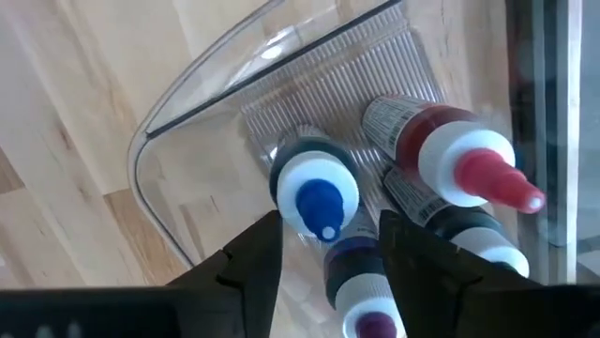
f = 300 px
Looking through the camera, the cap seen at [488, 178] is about 0.086m away.
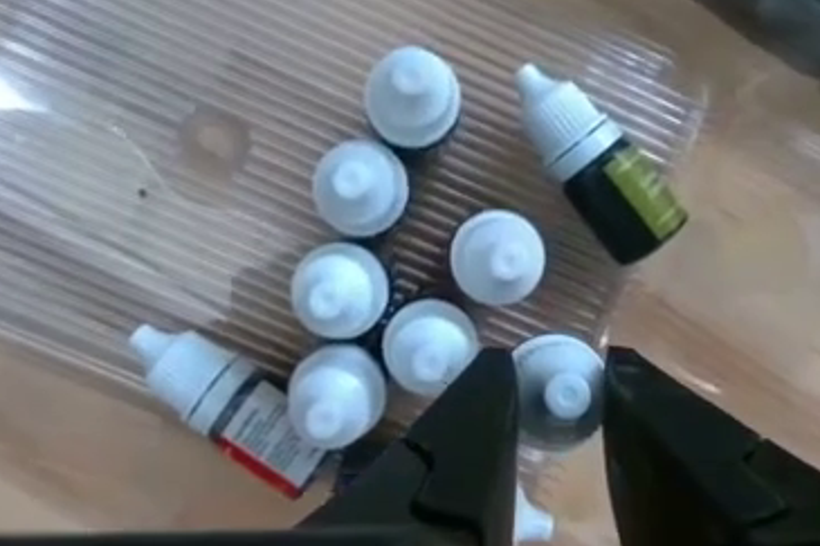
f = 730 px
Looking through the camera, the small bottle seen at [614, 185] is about 0.146m away.
